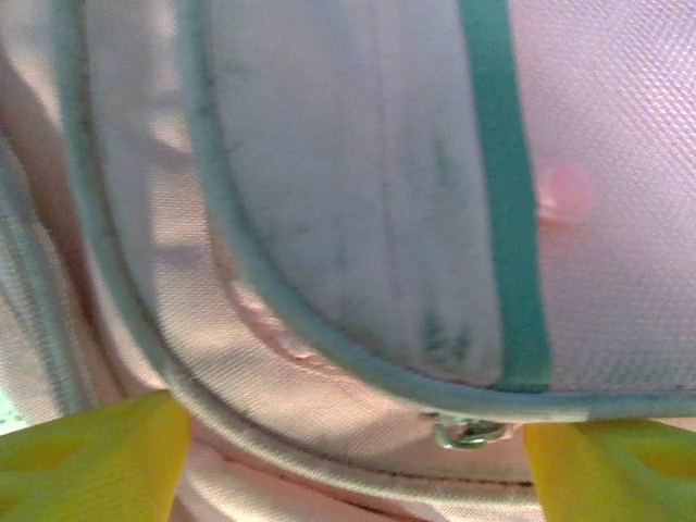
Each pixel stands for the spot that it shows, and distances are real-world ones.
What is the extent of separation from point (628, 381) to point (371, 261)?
0.159ft

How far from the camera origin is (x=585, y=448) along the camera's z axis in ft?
0.222

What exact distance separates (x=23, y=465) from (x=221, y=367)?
3.6cm

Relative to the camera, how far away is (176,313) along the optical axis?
0.298 ft

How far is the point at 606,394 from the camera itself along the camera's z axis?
71 millimetres

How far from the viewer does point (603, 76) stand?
0.272 ft

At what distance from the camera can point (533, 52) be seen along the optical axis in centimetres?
8.3

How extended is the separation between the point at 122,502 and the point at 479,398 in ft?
0.198

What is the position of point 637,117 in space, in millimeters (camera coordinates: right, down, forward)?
(57, -28, 82)

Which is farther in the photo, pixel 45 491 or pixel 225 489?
pixel 225 489

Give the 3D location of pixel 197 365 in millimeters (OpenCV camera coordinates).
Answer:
(-32, 23, 91)

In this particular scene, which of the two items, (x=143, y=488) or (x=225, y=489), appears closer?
(x=143, y=488)

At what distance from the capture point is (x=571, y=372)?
0.071m

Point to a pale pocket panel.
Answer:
(348,185)

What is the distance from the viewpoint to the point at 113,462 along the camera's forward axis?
2.56 inches

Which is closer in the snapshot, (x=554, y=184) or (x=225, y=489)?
(x=554, y=184)

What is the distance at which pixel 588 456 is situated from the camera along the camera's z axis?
0.218ft

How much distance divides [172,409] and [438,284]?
0.059m
